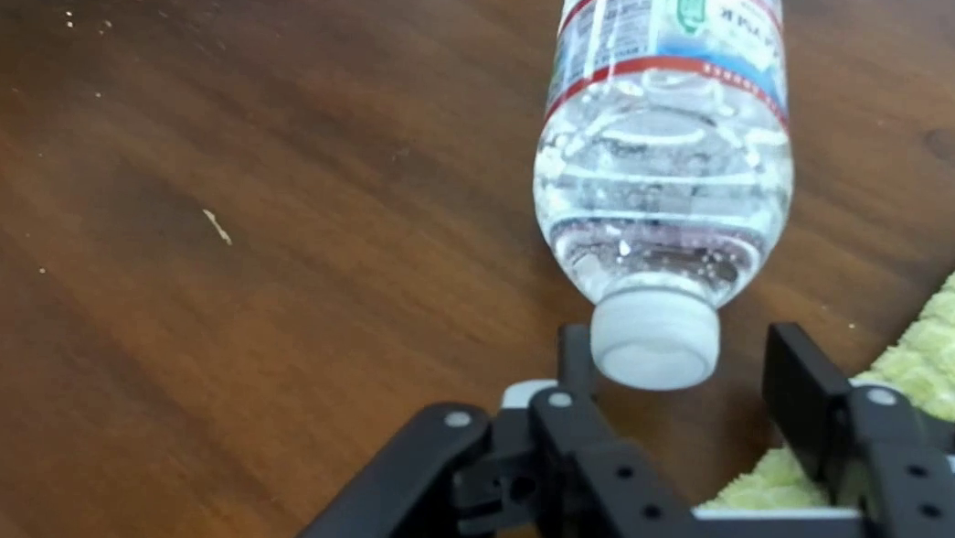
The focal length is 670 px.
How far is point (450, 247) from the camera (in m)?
0.197
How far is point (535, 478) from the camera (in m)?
0.118
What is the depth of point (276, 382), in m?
0.173
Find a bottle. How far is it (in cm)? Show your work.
Pixel: (663, 157)
Edges: (535, 171), (792, 171)
Apparent size = 792 - 535 = 257 px
True size ≈ 5.8 cm
Distance from the camera = focal length · true size / apparent size = 670 · 5.8 / 257 = 15.1 cm
